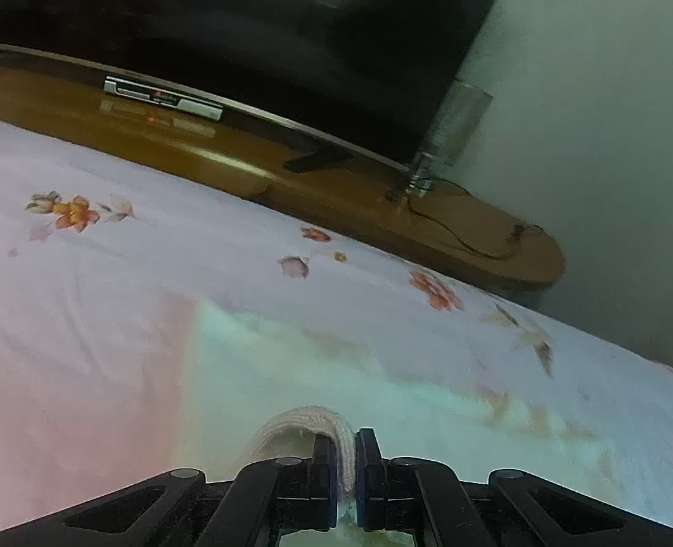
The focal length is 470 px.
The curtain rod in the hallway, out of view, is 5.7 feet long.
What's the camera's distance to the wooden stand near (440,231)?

93.5 centimetres

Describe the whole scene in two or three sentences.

A black two-fingered gripper holds a looped piece of pale knitted fabric above a light sheet printed with flowers. Behind it, a dark screen stands on a brown wooden surface against a plain grey-green wall. The view is tilted, so the surface slopes down to the right.

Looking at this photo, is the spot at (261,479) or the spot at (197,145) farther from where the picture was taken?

The spot at (197,145)

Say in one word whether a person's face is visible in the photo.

No

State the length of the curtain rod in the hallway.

5.7 feet

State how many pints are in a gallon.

There are 8 pints in a gallon.

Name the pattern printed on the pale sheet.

Flowers and leaves

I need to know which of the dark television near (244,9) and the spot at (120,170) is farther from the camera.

The dark television near (244,9)

